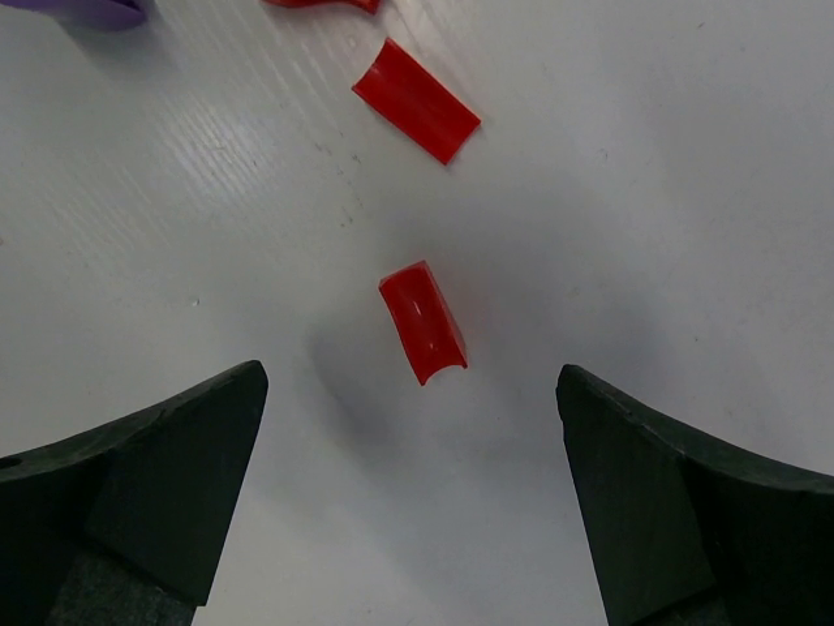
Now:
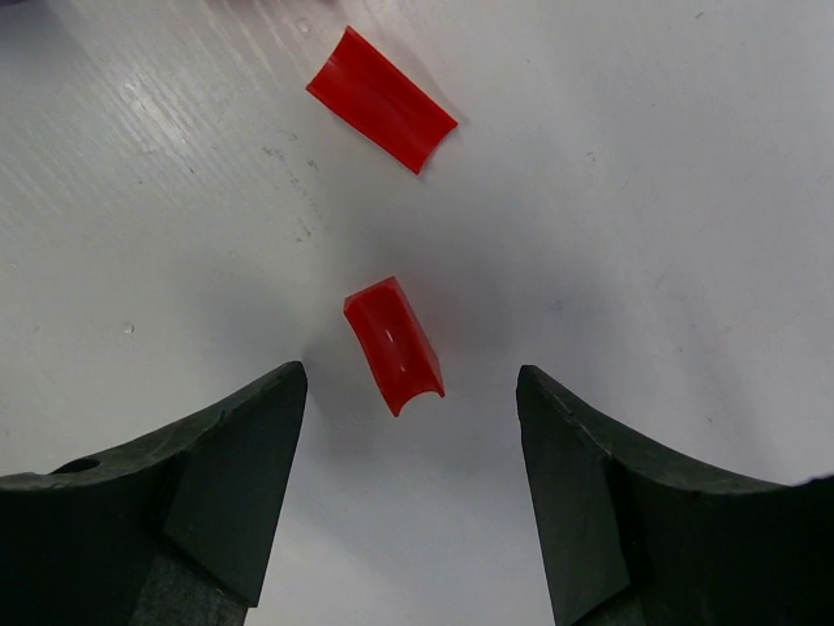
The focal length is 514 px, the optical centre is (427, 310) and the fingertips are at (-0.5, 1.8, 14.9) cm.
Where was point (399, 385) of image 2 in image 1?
[427, 357]
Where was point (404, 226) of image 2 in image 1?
[434, 213]
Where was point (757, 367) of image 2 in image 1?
[775, 359]
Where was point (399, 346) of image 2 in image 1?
[427, 322]
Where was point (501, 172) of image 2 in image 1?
[520, 165]
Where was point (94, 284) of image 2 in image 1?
[169, 261]
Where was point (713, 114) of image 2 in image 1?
[716, 113]
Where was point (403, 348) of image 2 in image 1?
[431, 325]
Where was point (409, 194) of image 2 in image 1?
[439, 185]
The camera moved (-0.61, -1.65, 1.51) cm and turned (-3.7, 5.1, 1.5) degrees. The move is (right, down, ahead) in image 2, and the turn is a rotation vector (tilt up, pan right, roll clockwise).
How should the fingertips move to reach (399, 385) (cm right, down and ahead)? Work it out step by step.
In image 1: (427, 357)
Lens distortion: small
Without the rotation = (427, 357) rotated by (3.7, -5.1, -1.5) degrees = (382, 324)
Disparity in y = 324 - 385 = -61 px
Pixels from centre = 324 - 310 = 14 px
Depth = (focal length × move down - pixels from centre × move ahead) / disparity = (514 × (-1.65) - 14 × 1.51) / (-61) = (-848.1 - 21.14) / (-61) = -869.24 / (-61) = 14.2 cm
Right of the camera = (x - centre x) × depth / focal length = (399 - 427) × 14.2 / 514 = -0.8 cm
Down from the camera = (y - centre y) × depth / focal length = (385 - 310) × 14.2 / 514 = 2.1 cm
Offset = (right, down, depth) - fingertips = (-0.8, 2.1, 14.2) - (-0.5, 1.8, 14.9) = (-0.3, 0.3, -0.7) cm
Between the fingers? yes
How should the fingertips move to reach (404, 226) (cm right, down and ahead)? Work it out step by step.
In image 1: (434, 213)
Lens distortion: small
Without the rotation = (434, 213) rotated by (3.7, -5.1, -1.5) degrees = (385, 178)
Disparity in y = 178 - 226 = -48 px
Pixels from centre = 178 - 310 = -132 px
Depth = (focal length × move down - pixels from centre × move ahead) / disparity = (514 × (-1.65) - (-132) × 1.51) / (-48) = (-848.1 - (-199.32)) / (-48) = -648.78 / (-48) = 13.5 cm
Right of the camera = (x - centre x) × depth / focal length = (404 - 427) × 13.5 / 514 = -0.6 cm
Down from the camera = (y - centre y) × depth / focal length = (226 - 310) × 13.5 / 514 = -2.2 cm
Offset = (right, down, depth) - fingertips = (-0.6, -2.2, 13.5) - (-0.5, 1.8, 14.9) = (-0.1, -4.0, -1.4) cm
Between the fingers? no
